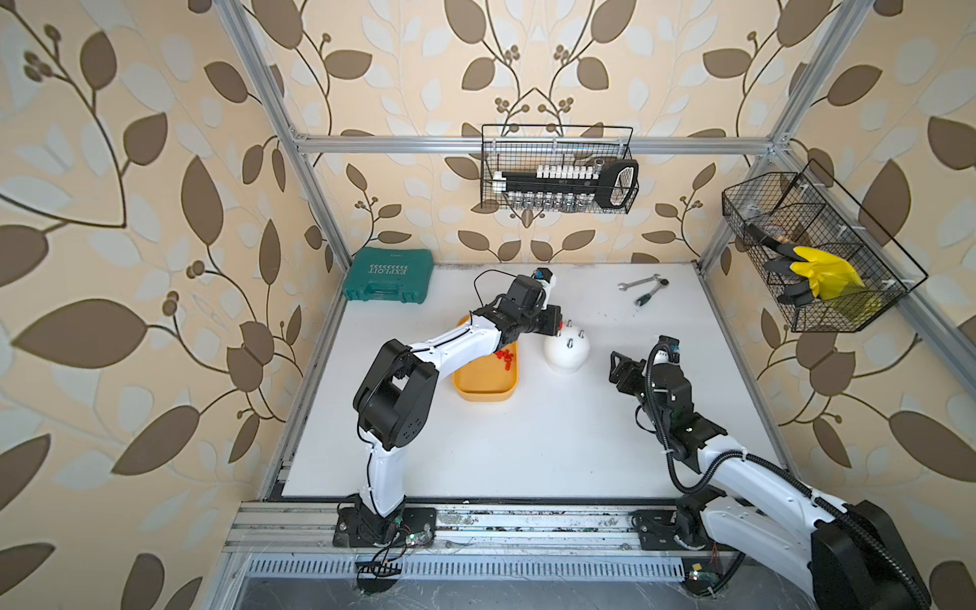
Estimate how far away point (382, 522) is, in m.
0.629
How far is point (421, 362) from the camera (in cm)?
52.8
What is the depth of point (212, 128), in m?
0.701
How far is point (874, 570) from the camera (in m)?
0.424
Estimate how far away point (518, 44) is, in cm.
79.1
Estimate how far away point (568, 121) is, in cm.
91.1
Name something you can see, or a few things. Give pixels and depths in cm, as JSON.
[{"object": "socket set holder rail", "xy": [610, 183], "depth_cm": 85.2}, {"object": "green handled ratchet wrench", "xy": [642, 300], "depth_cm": 111.5}, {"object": "green plastic tool case", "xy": [374, 274], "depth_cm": 113.9}, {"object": "silver combination wrench", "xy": [623, 285], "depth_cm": 116.9}, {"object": "yellow rubber glove", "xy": [827, 275], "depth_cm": 69.9}, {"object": "black pliers in basket", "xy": [798, 292], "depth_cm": 65.0}]
